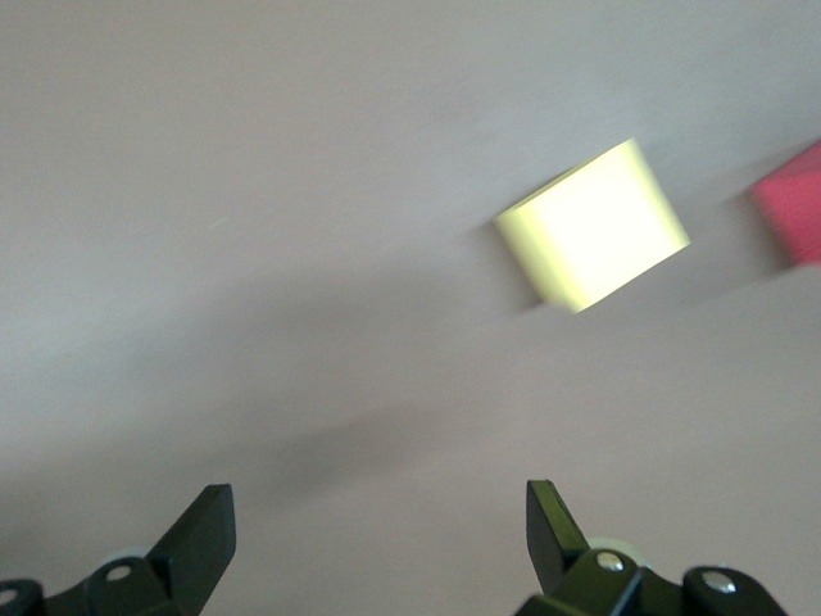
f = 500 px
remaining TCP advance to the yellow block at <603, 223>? 9.4 cm in the pointing direction.
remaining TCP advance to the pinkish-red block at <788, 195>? 13.5 cm in the pointing direction.
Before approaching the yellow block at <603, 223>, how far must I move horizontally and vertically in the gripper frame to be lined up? Aligning the claw with the yellow block at <603, 223> in the gripper's own frame takes 10.7 cm right and 9.2 cm up.
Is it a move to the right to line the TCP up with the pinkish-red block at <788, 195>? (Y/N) Y
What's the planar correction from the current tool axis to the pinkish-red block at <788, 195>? The gripper should go 23.1 cm right and 11.1 cm up.
